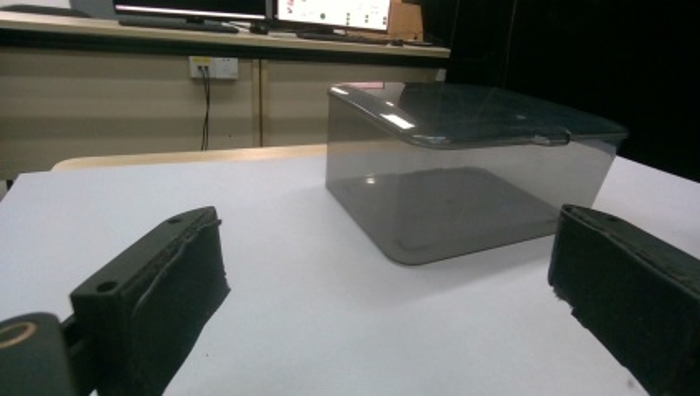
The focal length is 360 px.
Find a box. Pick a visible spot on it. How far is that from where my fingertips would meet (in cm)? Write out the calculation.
Where the fingertips would meet: at (381, 222), depth ≈ 11.4 cm
Box: at (463, 169), depth ≈ 24.3 cm
Forward = object depth - fingertip depth = 24.3 - 11.4 = 12.9 cm
Right of the fingertips ≈ 6.6 cm
Down from the fingertips ≈ -2.7 cm
Total distance = sqrt(forward^2 + right^2 + down^2) = sqrt(12.9^2 + 6.6^2 + (-2.7)^2) = 14.7 cm
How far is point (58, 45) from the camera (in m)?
1.100
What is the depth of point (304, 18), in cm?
171.8
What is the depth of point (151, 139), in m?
1.358
